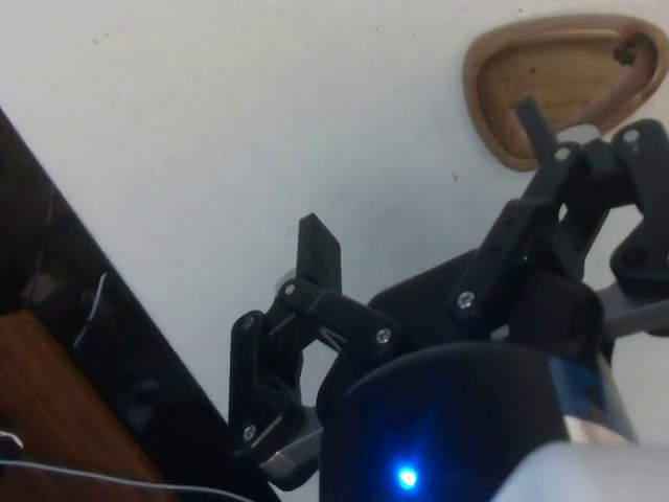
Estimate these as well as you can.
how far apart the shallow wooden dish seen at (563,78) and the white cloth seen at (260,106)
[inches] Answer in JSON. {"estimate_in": 7.0}
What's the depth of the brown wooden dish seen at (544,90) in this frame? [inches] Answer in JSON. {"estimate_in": 13.1}
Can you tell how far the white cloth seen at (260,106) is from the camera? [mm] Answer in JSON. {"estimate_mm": 396}
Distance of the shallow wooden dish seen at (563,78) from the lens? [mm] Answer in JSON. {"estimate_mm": 326}
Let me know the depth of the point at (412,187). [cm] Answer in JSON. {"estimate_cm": 39.3}
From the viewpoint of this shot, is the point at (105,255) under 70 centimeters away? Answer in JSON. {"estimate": true}
